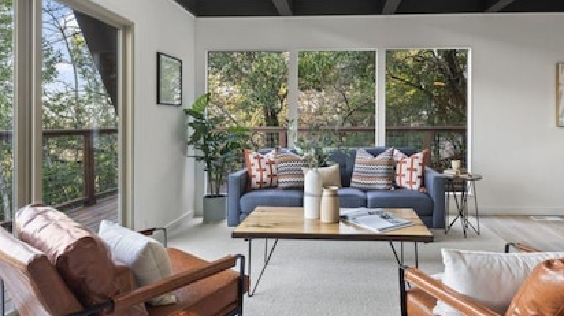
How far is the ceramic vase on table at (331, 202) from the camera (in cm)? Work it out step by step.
Edge pixels: (330, 186), (330, 224)
True size ≈ 28.3 cm
Size in pixels = 224 - 186 = 38 px
Focal length ≈ 370 px
Distance = focal length · true size / size in pixels = 370 · 28.3 / 38 = 275.6 cm
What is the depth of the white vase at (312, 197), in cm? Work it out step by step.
Edge pixels: (313, 168), (311, 220)
True size ≈ 40.3 cm
Size in pixels = √((313 - 311)² + (220 - 168)²) = 52 px
Distance = focal length · true size / size in pixels = 370 · 40.3 / 52 = 286.7 cm
